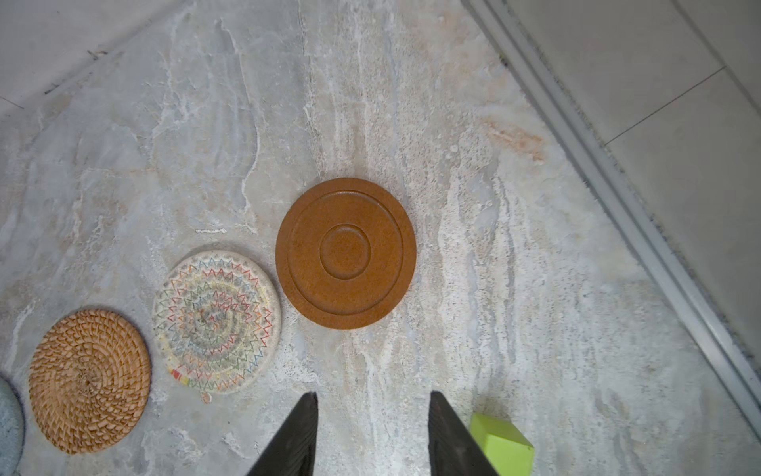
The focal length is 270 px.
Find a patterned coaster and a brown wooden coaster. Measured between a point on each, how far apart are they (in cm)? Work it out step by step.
Patterned coaster: pixel (218, 304), depth ≈ 21.5 cm
Brown wooden coaster: pixel (345, 252), depth ≈ 21.3 cm
Offset across the image ≈ 10.9 cm
Depth offset = 21.5 − 21.3 = 0.2 cm
Total distance = √(offset across the image² + depth offset²) = √(10.9² + 0.2²) = 10.9 cm
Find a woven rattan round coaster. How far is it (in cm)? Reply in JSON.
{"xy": [91, 362], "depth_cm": 22.0}
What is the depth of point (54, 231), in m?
0.241
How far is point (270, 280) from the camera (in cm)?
21.5
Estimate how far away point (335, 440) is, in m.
0.203
